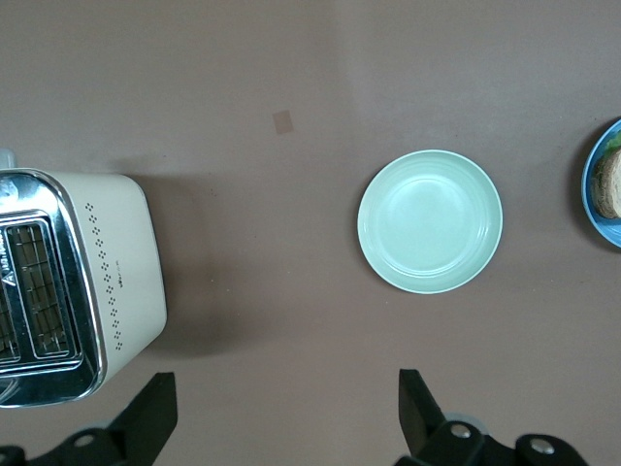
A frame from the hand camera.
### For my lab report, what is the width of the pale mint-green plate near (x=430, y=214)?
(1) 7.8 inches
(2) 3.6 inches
1

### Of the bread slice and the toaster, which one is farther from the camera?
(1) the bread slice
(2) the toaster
1

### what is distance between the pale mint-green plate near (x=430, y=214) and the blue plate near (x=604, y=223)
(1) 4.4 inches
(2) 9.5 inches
2

